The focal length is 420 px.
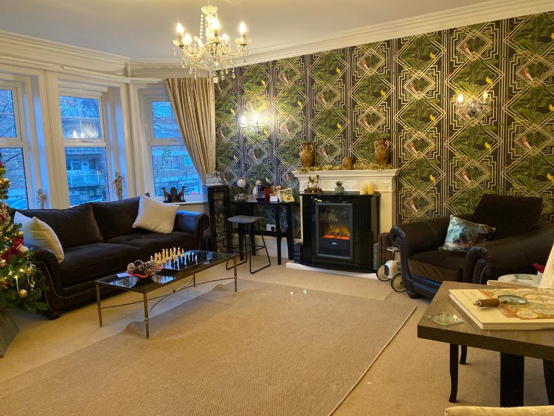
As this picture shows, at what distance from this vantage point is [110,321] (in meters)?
3.53

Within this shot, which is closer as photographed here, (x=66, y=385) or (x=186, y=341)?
(x=66, y=385)

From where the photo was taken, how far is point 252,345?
296 centimetres

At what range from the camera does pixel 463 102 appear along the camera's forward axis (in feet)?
13.9

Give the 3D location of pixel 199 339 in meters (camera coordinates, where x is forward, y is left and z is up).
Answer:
(3.08, 0.57, -0.97)

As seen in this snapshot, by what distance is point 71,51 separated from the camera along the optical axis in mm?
4934

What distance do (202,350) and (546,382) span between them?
203 centimetres

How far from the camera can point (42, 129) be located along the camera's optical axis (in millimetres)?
4746

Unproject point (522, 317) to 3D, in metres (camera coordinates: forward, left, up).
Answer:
(1.48, -0.86, -0.38)

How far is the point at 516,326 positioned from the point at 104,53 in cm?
533

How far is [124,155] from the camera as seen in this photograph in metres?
5.60

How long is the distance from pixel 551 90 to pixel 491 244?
1.78 metres

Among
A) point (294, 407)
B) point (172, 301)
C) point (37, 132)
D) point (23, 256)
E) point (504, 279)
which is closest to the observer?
point (294, 407)

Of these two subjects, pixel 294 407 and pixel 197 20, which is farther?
pixel 197 20

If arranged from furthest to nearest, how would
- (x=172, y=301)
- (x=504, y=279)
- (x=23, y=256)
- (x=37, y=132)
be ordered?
(x=37, y=132) > (x=172, y=301) > (x=23, y=256) > (x=504, y=279)

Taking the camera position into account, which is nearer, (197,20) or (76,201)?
(197,20)

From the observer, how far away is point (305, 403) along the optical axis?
7.39ft

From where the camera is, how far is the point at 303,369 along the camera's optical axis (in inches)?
103

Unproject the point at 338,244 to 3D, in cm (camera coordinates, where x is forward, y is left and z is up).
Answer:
(475, -70, -41)

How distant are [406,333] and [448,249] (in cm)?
101

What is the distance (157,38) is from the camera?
4.70m

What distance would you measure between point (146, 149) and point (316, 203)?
8.52 feet

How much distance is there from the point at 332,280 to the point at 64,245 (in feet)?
9.14
